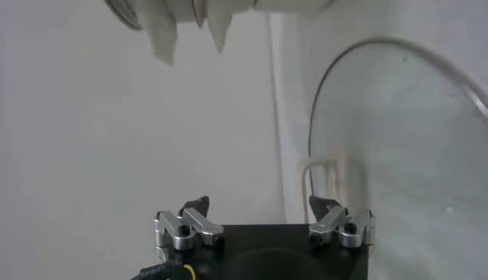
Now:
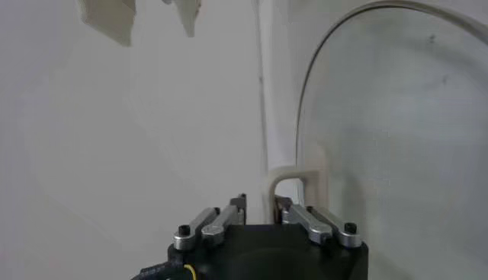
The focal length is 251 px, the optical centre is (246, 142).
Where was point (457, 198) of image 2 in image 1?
[425, 170]
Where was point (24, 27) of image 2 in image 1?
[66, 44]
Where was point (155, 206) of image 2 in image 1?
[180, 199]
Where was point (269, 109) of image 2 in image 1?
[281, 109]
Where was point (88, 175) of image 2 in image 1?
[121, 172]
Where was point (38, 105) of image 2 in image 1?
[78, 111]
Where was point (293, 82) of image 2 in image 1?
[304, 86]
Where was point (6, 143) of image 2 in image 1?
[52, 145]
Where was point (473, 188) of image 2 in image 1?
[433, 162]
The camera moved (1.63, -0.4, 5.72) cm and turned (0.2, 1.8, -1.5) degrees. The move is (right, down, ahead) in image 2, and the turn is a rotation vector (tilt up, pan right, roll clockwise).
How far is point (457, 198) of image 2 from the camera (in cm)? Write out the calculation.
In image 1: (425, 170)
Lens distortion: small
With the camera's turn undone = (425, 170) rotated by (-0.2, -1.8, 1.5) degrees = (413, 175)
Parallax in x = 413 − 457 = -44 px
Pixels from centre = 413 − 246 = 167 px
Depth = (focal length × move right − pixels from centre × move ahead) ÷ parallax = (251 × 1.63 − 167 × 5.72) ÷ (-44) = (409.13 − 955.24) ÷ (-44) = -546.11 ÷ (-44) = 12.4 cm
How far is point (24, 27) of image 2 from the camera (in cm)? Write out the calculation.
In image 1: (66, 44)
Lens distortion: small
With the camera's turn undone = (66, 44) rotated by (-0.2, -1.8, 1.5) degrees = (57, 38)
Parallax in x = 57 − 24 = 33 px
Pixels from centre = 57 − 246 = -189 px
Depth = (focal length × move right − pixels from centre × move ahead) ÷ parallax = (251 × 1.63 − (-189) × 5.72) ÷ 33 = (409.13 − (-1081.08)) ÷ 33 = 1490.21 ÷ 33 = 45.2 cm
